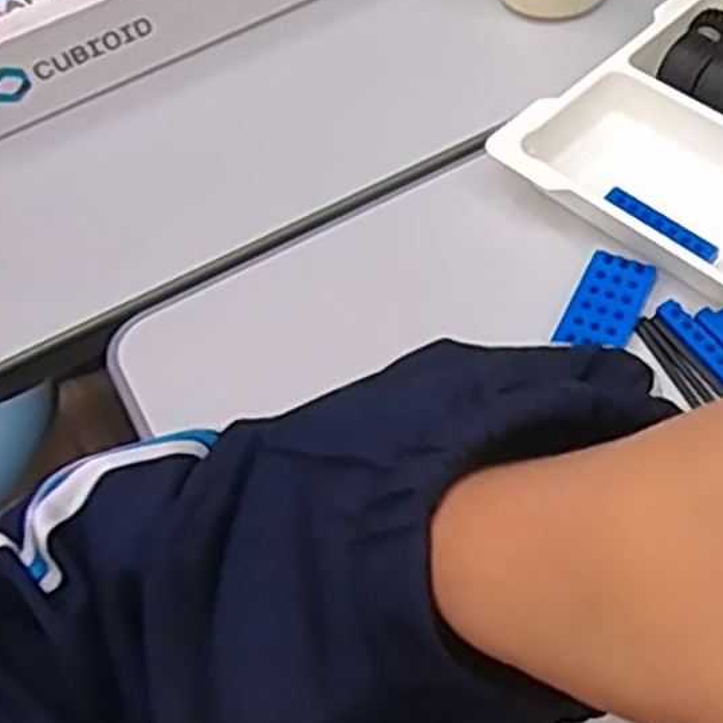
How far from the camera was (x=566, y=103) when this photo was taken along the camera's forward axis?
0.485 metres

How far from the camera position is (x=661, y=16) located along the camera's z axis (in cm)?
51.0

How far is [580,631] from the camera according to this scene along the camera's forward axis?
13.5 cm

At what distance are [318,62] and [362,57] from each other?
0.090 feet

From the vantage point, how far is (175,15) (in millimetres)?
557

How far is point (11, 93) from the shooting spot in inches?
21.37

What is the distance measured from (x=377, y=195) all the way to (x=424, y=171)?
0.028m

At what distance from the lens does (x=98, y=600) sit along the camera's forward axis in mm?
293

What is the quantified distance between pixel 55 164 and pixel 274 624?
15.83 inches

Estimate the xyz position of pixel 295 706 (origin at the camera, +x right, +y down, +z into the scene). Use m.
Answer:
(-0.010, 0.065, 0.207)

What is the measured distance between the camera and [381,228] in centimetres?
50.0

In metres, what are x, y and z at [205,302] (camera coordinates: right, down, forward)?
(-0.070, -0.031, 0.490)

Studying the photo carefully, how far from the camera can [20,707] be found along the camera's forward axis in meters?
0.283

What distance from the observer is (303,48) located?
59.8cm

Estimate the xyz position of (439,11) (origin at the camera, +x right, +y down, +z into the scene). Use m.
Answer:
(0.049, -0.222, 0.600)
